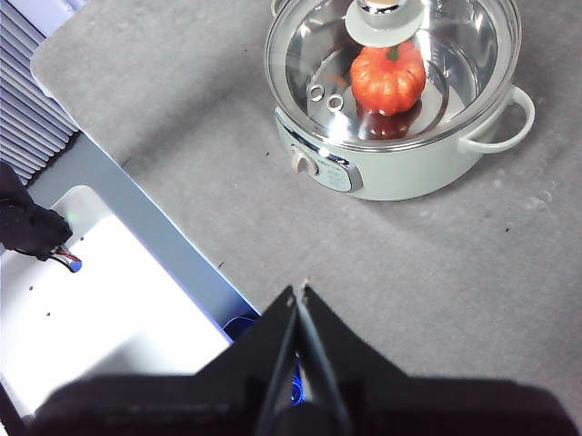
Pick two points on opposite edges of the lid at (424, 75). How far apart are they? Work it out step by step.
Actual size ~ 22.7 cm
Opposite edges: (267, 75), (511, 75)
Apparent size = 511 - 267 = 244 px
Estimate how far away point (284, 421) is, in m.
0.076
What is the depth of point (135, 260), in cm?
52.4
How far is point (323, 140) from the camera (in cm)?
38.4
